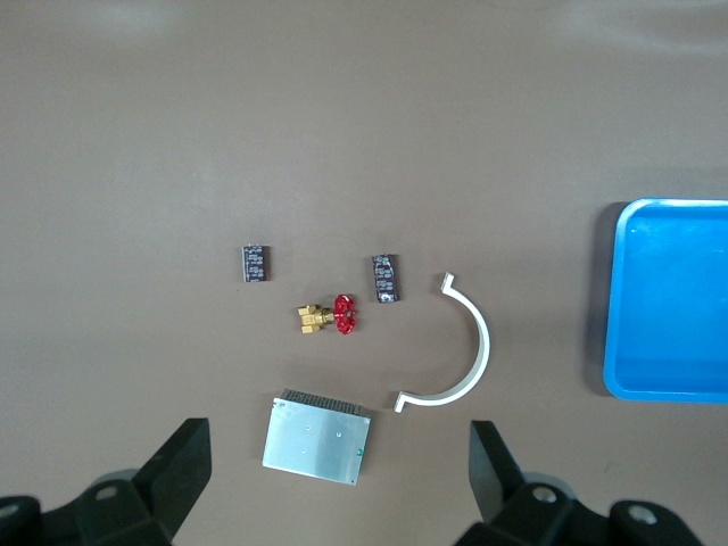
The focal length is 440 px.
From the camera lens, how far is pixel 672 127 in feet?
1.857

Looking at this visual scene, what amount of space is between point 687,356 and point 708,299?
81mm

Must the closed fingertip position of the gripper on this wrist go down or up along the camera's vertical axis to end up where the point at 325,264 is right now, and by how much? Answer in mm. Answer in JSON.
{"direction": "up", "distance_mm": 80}

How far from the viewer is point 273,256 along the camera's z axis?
1.942 feet

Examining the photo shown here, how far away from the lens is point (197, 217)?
588 millimetres

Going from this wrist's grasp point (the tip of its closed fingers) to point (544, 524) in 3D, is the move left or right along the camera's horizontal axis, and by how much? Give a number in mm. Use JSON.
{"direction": "right", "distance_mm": 48}

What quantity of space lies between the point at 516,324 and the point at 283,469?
0.368 meters

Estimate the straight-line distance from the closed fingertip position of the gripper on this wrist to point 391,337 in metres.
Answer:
0.439

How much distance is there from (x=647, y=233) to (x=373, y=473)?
1.625ft

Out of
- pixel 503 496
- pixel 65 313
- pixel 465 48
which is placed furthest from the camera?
pixel 65 313

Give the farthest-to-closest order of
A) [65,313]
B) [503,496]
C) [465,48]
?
[65,313] > [465,48] > [503,496]

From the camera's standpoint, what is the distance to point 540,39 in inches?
21.96

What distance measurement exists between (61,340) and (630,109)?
0.824m

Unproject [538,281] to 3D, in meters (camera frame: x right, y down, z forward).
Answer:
(0.229, 0.005, 0.589)

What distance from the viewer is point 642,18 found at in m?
0.553

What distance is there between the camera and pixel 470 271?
1.934 feet

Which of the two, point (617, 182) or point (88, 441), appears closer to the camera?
point (617, 182)

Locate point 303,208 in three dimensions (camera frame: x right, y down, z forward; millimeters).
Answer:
(-85, -92, 585)

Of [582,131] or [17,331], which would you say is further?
[17,331]

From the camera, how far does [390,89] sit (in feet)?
1.861

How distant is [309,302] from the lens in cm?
59.8

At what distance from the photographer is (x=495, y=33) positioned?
0.558 meters

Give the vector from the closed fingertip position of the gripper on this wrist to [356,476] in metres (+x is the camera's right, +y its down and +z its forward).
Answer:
(-0.004, 0.202, 0.421)

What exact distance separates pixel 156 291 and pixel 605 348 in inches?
23.71

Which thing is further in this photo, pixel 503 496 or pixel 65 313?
pixel 65 313

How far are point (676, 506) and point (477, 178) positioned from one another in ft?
1.773

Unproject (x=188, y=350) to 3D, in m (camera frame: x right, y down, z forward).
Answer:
(-0.248, 0.101, 0.607)
